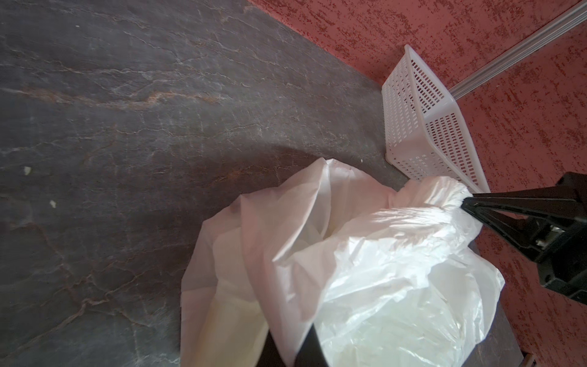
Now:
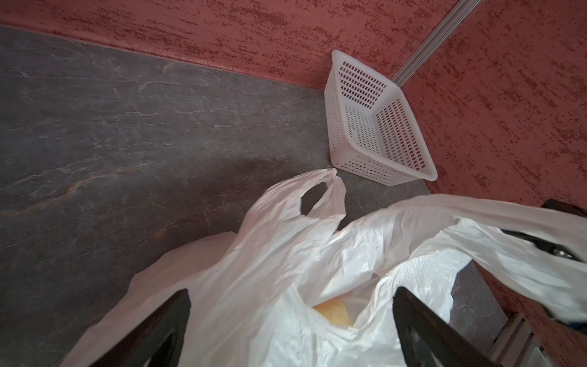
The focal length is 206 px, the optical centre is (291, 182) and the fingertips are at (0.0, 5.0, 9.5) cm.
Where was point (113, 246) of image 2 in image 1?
[189, 173]
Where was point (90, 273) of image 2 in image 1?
[165, 195]
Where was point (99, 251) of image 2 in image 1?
[175, 174]
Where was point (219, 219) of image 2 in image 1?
[288, 179]
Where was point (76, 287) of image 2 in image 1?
[150, 206]
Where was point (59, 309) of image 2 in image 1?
[132, 225]
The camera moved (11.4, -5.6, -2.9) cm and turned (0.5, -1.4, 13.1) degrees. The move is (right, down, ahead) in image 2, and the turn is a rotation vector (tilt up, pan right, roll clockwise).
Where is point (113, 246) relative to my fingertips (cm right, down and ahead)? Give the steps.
In image 1: (189, 173)
Lens distortion: small
Corrected for the turn = (189, 173) rotated by (-0.5, 1.4, -13.1) degrees = (196, 197)
Shift in x = 196 − 113 = 83 px
Pixels from centre = 196 − 291 = -95 px
Depth = (focal length × move right − pixels from centre × move ahead) ÷ shift = (206 × 11.4 − (-95) × (-2.9)) ÷ 83 = (2348.4 − 275.5) ÷ 83 = 2072.9 ÷ 83 = 25.0 cm
Right of the camera ≈ -21.6 cm
Down from the camera ≈ 7.3 cm
Offset = (right, down, depth) − fingertips = (-21.6, 7.3, 25.0) − (0.0, 5.0, 9.5) = (-21.6, 2.3, 15.5) cm
Between the fingers? no
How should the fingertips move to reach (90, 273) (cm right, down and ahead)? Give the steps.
In image 1: (165, 195)
Lens distortion: small
Corrected for the turn = (165, 195) rotated by (-0.5, 1.4, -13.1) degrees = (178, 224)
Shift in x = 178 − 90 = 88 px
Pixels from centre = 178 − 291 = -113 px
Depth = (focal length × move right − pixels from centre × move ahead) ÷ shift = (206 × 11.4 − (-113) × (-2.9)) ÷ 88 = (2348.4 − 327.7) ÷ 88 = 2020.7 ÷ 88 = 23.0 cm
Right of the camera ≈ -22.5 cm
Down from the camera ≈ 9.6 cm
Offset = (right, down, depth) − fingertips = (-22.5, 9.6, 23.0) − (0.0, 5.0, 9.5) = (-22.5, 4.6, 13.5) cm
Between the fingers? no
